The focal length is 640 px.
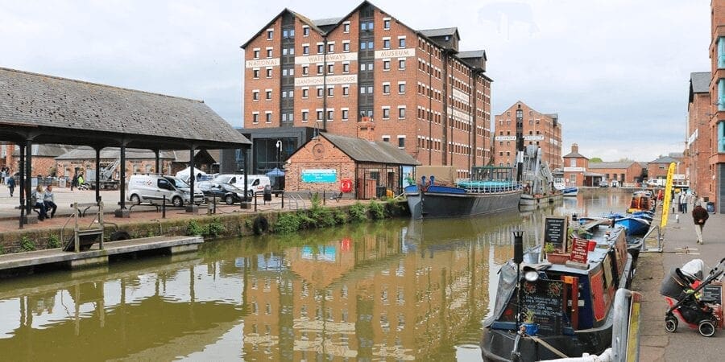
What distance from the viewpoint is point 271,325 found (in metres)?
11.7

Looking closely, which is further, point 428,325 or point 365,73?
point 365,73

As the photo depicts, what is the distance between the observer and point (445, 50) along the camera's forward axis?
66312 mm

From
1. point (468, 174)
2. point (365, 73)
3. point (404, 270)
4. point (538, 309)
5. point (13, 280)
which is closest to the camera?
point (538, 309)

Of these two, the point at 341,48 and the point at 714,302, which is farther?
the point at 341,48

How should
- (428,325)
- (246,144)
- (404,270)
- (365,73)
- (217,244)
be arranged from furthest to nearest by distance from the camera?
(365,73) > (246,144) > (217,244) > (404,270) > (428,325)

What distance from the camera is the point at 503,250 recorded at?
949 inches

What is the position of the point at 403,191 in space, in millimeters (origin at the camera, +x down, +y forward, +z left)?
(652, 41438, -2686)

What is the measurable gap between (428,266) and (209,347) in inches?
397

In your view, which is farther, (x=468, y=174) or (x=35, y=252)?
(x=468, y=174)

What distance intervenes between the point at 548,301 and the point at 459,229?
2403 cm

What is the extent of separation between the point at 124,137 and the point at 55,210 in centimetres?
387

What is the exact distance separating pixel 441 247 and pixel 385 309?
11905 millimetres

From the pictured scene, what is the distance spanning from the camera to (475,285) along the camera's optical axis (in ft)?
53.5

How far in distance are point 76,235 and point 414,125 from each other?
43583mm

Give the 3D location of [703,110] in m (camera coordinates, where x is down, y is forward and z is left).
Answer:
(-5.38, 48.84, -26.04)

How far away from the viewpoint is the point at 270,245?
2397 centimetres

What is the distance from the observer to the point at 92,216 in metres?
23.2

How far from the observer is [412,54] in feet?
191

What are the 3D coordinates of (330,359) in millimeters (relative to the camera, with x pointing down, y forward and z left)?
(2708, 9711, 483)

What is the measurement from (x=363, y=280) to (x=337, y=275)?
1107 millimetres

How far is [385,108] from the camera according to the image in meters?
59.8

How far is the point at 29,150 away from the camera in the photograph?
19.0 m
